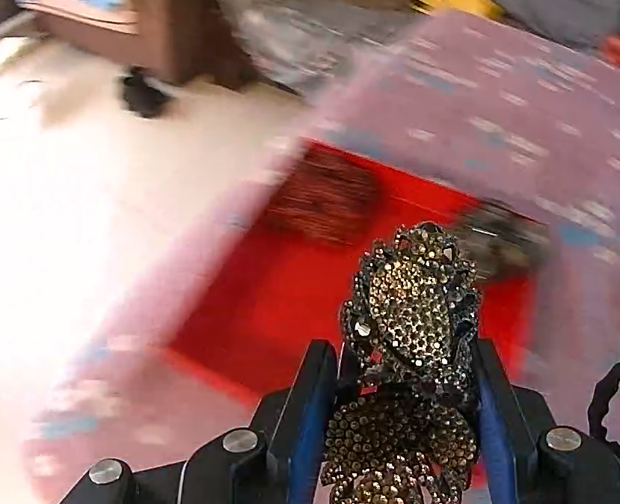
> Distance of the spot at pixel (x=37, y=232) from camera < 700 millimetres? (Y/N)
N
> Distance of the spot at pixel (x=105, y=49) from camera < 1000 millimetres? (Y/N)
N
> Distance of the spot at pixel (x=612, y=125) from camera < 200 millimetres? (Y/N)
N
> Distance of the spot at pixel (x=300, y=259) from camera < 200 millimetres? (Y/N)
N
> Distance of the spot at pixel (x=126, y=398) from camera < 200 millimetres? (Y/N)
N
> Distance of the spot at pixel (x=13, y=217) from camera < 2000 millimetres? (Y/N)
Y
